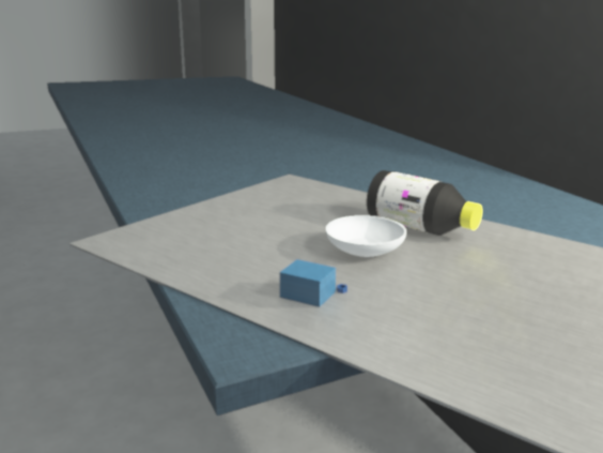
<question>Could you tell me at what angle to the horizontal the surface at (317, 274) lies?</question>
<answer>1°</answer>
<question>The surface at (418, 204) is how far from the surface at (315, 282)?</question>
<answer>207 mm</answer>
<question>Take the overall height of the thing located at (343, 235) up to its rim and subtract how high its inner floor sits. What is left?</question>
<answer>20 mm</answer>
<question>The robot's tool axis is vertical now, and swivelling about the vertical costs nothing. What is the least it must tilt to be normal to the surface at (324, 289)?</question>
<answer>90°</answer>
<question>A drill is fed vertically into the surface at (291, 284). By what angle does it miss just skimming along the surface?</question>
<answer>0°</answer>
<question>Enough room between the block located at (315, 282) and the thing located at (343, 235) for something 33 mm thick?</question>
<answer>Yes</answer>
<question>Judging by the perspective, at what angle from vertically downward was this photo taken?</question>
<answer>69°</answer>
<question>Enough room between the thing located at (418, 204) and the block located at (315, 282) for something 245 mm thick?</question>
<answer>No</answer>
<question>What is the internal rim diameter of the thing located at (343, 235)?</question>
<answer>84 mm</answer>
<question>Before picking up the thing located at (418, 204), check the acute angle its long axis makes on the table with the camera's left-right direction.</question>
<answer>39°</answer>
